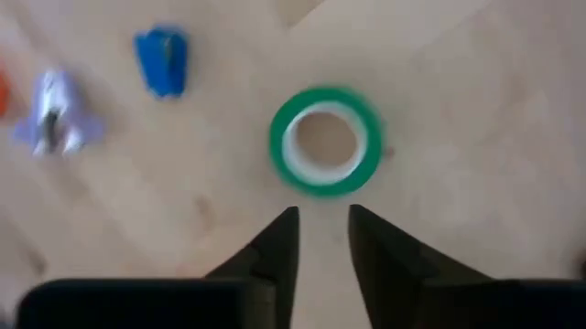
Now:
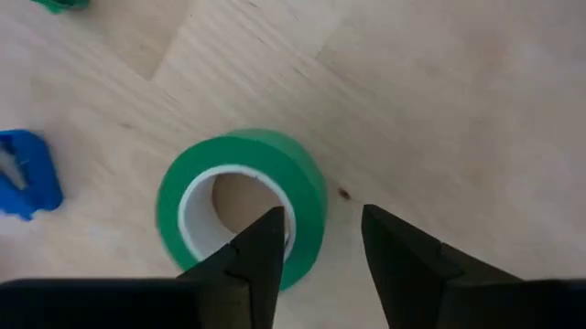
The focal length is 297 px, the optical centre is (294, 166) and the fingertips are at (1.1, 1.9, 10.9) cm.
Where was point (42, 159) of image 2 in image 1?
[180, 53]
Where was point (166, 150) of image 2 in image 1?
[281, 79]
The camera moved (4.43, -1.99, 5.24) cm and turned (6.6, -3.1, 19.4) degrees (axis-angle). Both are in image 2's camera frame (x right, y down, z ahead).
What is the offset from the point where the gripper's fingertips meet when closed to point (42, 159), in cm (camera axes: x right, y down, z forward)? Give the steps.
Match in image 1: (180, 53)
Lens distortion: small
Without the rotation = (180, 53) rotated by (-6.6, 3.1, -19.4) degrees = (177, 131)
Shift in x = 177 − 42 = 135 px
Pixels from centre = 177 − 294 = -117 px
Depth = (focal length × move right − pixels from centre × move ahead) ÷ shift = (297 × 4.43 − (-117) × 5.24) ÷ 135 = (1315.71 − (-613.08)) ÷ 135 = 1928.79 ÷ 135 = 14.3 cm
Right of the camera ≈ -12.3 cm
Down from the camera ≈ -0.3 cm
Offset = (right, down, depth) − fingertips = (-12.3, -0.3, 14.3) − (1.1, 1.9, 10.9) = (-13.4, -2.2, 3.4) cm
Between the fingers? no
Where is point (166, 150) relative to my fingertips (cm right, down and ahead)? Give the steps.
Match in image 1: (281, 79)
Lens distortion: small
Without the rotation = (281, 79) rotated by (-6.6, 3.1, -19.4) degrees = (275, 121)
Shift in x = 275 − 166 = 109 px
Pixels from centre = 275 − 294 = -19 px
Depth = (focal length × move right − pixels from centre × move ahead) ÷ shift = (297 × 4.43 − (-19) × 5.24) ÷ 109 = (1315.71 − (-99.56)) ÷ 109 = 1415.27 ÷ 109 = 13.0 cm
Right of the camera = (x − centre x) × depth ÷ focal length = (166 − 294) × 13.0 ÷ 297 = -5.6 cm
Down from the camera = (y − centre y) × depth ÷ focal length = (150 − 166) × 13.0 ÷ 297 = -0.7 cm
Offset = (right, down, depth) − fingertips = (-5.6, -0.7, 13.0) − (1.1, 1.9, 10.9) = (-6.7, -2.6, 2.1) cm
Between the fingers? no
